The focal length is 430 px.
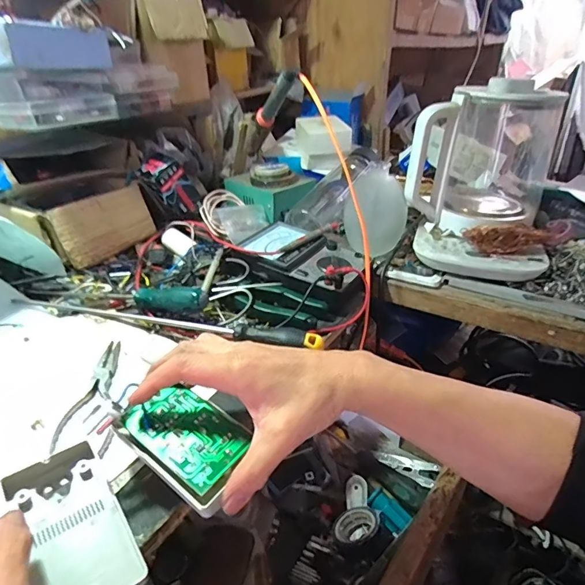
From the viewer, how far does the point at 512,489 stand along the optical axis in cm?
32.8

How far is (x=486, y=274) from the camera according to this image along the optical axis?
0.545 metres

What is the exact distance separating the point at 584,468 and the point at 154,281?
52.5cm

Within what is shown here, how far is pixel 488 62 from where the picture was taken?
1540mm

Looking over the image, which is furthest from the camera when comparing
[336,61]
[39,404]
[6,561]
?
[336,61]

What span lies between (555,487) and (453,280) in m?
0.297

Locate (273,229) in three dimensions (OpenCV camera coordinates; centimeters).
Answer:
(-2.8, -9.0, 62.6)

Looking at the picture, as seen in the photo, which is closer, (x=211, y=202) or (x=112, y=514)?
(x=112, y=514)

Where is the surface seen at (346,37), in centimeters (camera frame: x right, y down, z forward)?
(12.3, -58.1, 98.8)

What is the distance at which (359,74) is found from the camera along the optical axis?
1010mm

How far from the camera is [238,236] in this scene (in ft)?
2.171

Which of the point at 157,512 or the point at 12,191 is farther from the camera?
the point at 12,191

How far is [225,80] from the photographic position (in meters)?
0.856

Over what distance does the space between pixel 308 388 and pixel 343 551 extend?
24.7 cm

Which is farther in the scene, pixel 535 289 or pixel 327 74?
pixel 327 74

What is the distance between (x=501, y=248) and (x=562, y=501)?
1.050 feet

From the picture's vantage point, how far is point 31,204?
0.629 metres

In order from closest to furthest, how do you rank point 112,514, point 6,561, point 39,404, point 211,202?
point 6,561
point 112,514
point 39,404
point 211,202

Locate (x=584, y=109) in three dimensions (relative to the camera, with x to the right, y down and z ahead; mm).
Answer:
(1261, -790, 1873)

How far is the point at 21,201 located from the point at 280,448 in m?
0.559

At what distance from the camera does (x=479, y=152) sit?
715 mm

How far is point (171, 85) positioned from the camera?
64.3 centimetres

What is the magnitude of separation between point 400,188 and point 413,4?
71.8cm
